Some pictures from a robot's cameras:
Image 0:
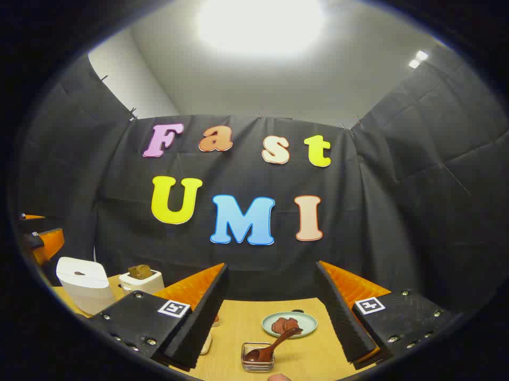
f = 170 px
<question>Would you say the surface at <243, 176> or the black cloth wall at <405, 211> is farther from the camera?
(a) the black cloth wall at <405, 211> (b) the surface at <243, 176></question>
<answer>b</answer>
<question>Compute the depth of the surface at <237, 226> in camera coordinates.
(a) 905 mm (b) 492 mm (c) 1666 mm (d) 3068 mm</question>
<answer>a</answer>
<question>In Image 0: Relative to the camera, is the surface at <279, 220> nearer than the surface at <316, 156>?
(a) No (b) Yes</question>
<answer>b</answer>
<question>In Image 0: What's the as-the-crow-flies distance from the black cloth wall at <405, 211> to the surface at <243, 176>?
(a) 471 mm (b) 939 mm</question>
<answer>b</answer>
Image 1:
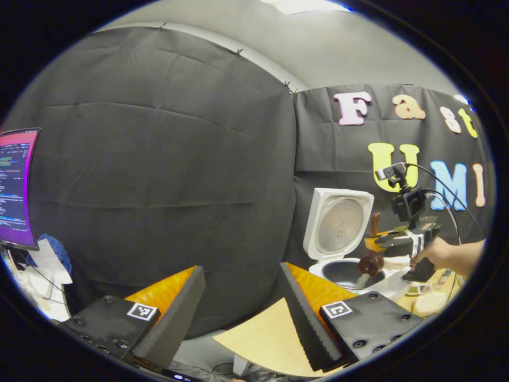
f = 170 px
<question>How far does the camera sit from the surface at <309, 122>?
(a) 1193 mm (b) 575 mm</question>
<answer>a</answer>
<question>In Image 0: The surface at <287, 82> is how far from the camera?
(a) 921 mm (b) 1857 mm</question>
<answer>b</answer>
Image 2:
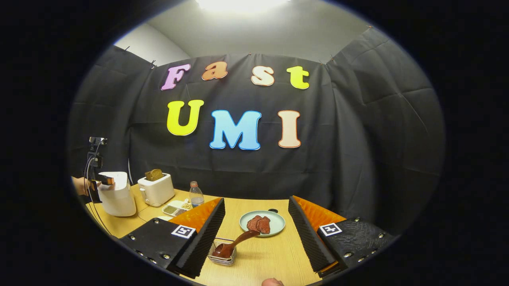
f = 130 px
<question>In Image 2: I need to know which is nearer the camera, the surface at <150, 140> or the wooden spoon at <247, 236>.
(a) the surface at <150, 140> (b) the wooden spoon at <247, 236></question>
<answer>b</answer>
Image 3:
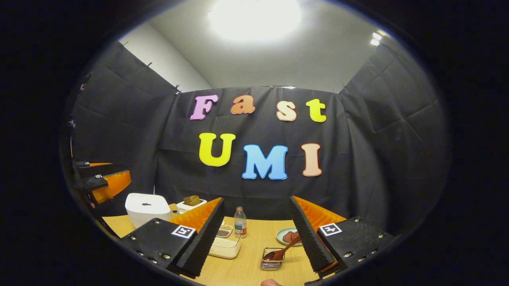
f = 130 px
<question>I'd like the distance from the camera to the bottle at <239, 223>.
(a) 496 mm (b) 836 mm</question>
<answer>a</answer>
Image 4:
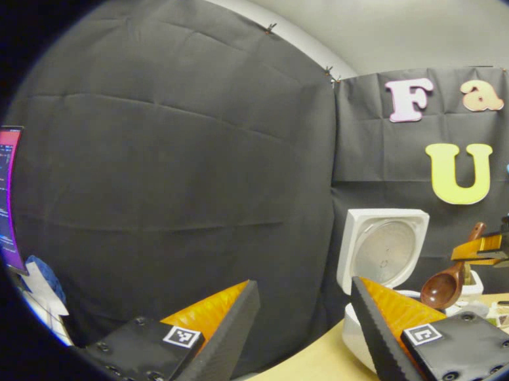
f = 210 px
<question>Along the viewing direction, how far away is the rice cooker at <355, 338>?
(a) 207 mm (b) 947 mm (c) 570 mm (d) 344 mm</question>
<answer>d</answer>
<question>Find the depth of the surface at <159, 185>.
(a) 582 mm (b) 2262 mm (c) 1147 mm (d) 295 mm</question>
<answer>a</answer>
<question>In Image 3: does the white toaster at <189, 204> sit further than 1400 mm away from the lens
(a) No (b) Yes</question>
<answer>a</answer>
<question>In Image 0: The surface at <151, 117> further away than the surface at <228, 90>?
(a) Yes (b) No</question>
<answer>b</answer>
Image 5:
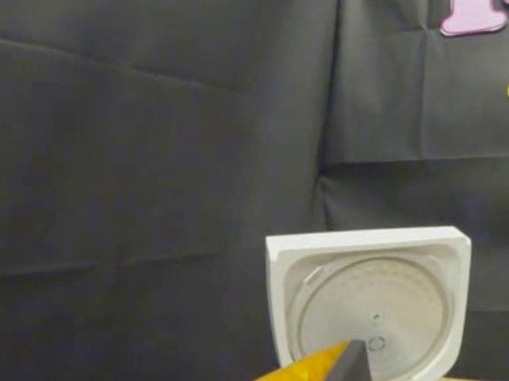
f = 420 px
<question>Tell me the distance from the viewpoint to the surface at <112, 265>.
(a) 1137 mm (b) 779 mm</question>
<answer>b</answer>
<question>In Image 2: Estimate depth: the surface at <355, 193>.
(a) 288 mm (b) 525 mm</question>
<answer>b</answer>
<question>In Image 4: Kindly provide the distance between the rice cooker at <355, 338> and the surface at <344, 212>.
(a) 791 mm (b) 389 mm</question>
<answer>a</answer>
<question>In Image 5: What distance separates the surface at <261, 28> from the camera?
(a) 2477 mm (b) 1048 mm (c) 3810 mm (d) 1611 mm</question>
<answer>b</answer>
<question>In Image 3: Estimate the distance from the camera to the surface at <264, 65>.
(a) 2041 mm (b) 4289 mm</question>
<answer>a</answer>
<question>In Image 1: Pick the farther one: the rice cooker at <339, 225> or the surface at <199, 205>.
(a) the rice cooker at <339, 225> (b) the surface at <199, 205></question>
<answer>b</answer>
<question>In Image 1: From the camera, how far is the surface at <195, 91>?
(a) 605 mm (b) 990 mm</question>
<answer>a</answer>
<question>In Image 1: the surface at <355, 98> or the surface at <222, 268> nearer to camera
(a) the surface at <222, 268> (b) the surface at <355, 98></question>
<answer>a</answer>
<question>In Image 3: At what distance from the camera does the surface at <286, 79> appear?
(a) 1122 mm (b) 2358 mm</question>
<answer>b</answer>
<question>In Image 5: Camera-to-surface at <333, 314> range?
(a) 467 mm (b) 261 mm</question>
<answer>a</answer>
